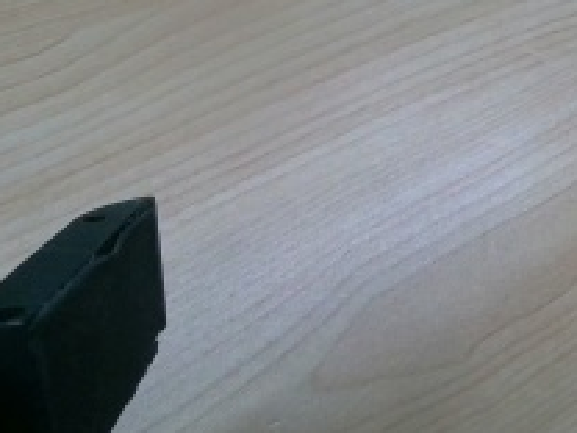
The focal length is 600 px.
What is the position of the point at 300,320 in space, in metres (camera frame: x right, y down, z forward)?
(0.003, 0.023, 0.135)

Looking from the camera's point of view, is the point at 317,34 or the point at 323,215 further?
the point at 317,34

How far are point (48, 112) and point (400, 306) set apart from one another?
10.9cm

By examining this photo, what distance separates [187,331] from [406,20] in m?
0.12

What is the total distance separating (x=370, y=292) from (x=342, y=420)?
29 millimetres

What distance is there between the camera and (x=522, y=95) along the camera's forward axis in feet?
0.56

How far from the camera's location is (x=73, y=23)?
0.19m

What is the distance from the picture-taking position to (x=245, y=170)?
157 mm

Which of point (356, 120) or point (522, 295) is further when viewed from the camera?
point (356, 120)

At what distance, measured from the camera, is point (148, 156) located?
6.33 inches

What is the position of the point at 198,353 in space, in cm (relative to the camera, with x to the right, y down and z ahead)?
(-1.9, 2.9, 13.2)

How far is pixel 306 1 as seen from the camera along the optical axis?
0.19 meters

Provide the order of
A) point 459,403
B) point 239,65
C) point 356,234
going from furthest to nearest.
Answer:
point 239,65 > point 356,234 > point 459,403

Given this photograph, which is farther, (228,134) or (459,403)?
(228,134)

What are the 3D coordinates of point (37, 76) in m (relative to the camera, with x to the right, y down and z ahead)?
(-0.071, -0.040, 0.177)

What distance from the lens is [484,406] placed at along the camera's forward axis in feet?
0.41

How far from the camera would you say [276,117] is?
16.7 centimetres

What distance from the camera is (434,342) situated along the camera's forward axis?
0.431ft

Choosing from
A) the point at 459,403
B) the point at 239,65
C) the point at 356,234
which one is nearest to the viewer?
the point at 459,403

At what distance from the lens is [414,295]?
137mm

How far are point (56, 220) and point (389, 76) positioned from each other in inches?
3.87

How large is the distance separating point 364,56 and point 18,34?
105 millimetres

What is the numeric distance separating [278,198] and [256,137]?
0.068ft
